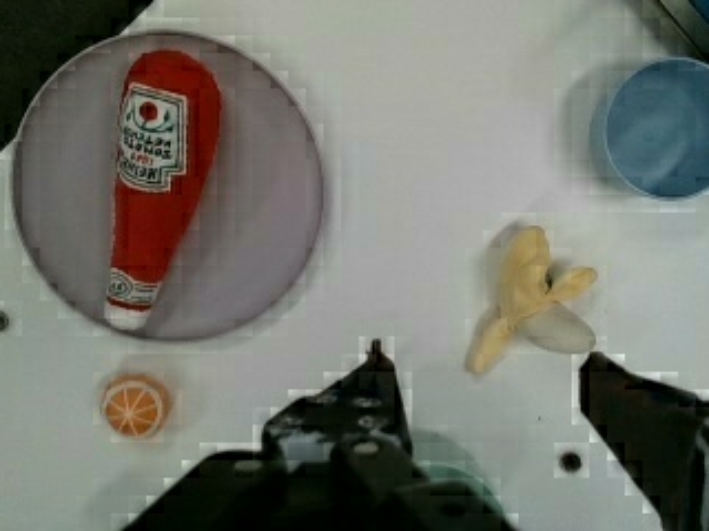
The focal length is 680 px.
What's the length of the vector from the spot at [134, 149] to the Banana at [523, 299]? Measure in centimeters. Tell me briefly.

Best guess: 32.4 centimeters.

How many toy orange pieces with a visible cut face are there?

There is one toy orange piece with a visible cut face.

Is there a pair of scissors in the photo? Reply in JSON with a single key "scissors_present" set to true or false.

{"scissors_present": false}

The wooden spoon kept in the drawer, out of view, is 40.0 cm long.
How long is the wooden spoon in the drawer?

40.0 cm

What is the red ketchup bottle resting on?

The red ketchup bottle is resting on a round, greyish-purple plate.

